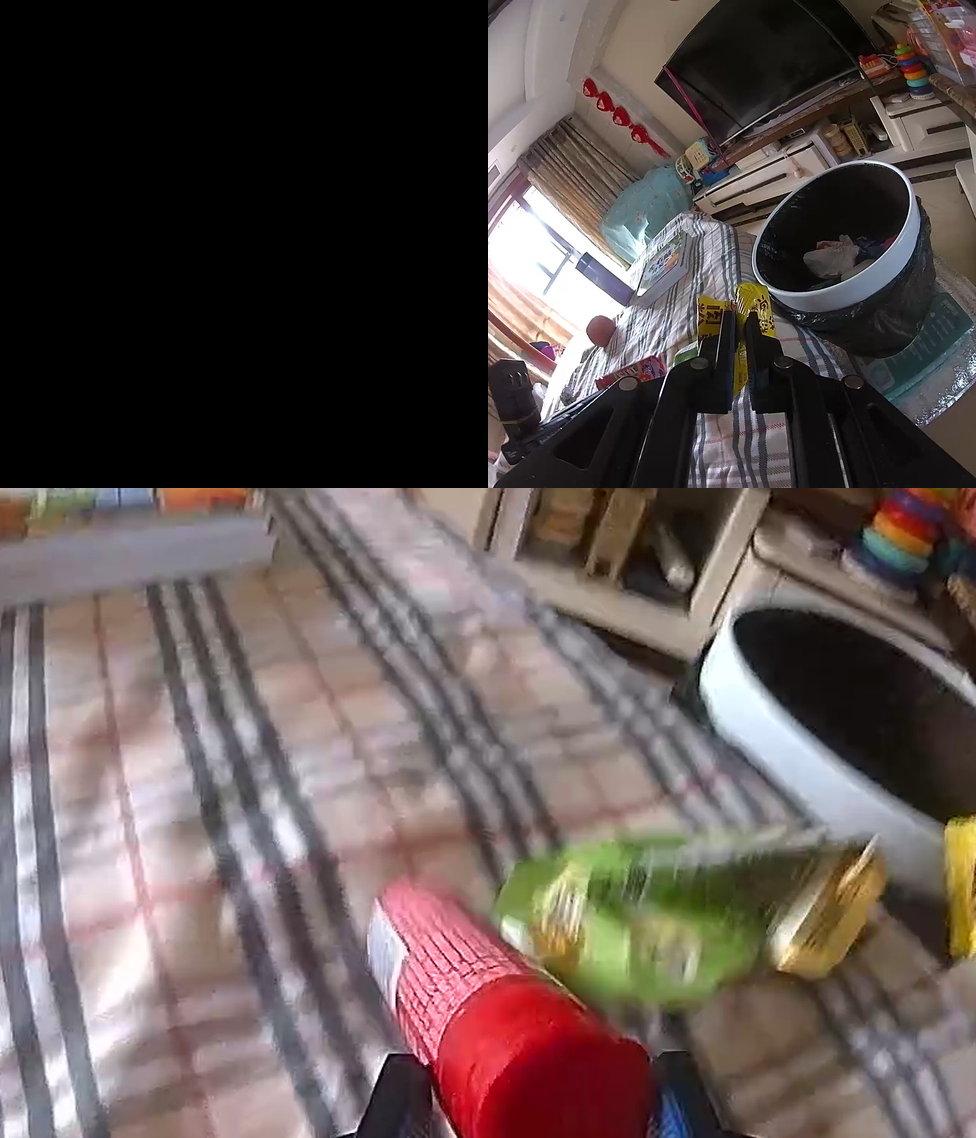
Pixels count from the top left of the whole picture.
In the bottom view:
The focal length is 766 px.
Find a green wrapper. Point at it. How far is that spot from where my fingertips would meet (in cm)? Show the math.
Where the fingertips would meet: at (539, 1083), depth ≈ 13.1 cm
Green wrapper: at (654, 920), depth ≈ 20.9 cm
Forward = object depth - fingertip depth = 20.9 - 13.1 = 7.8 cm
Right of the fingertips ≈ 3.2 cm
Down from the fingertips ≈ -2.5 cm
Total distance = sqrt(forward^2 + right^2 + down^2) = sqrt(7.8^2 + 3.2^2 + (-2.5)^2) = 8.8 cm
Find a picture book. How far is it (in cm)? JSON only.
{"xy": [96, 517], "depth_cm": 26.9}
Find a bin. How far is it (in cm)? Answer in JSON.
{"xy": [803, 764], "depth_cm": 29.3}
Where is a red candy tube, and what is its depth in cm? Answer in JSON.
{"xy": [517, 1050], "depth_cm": 10.7}
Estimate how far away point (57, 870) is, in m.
0.188
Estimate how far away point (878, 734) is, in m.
0.447
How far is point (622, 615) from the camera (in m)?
1.210
